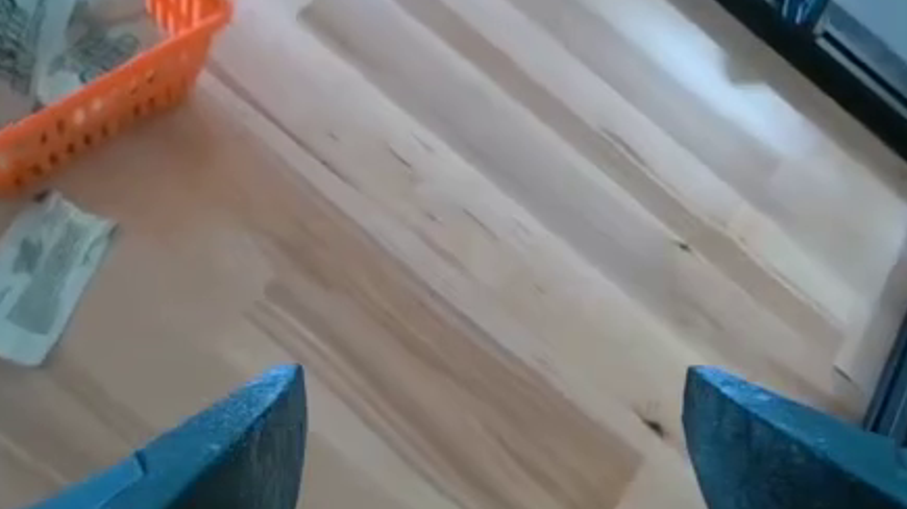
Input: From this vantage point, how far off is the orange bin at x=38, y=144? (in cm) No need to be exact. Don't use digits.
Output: Twenty-three centimetres
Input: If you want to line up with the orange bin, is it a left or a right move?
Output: Left
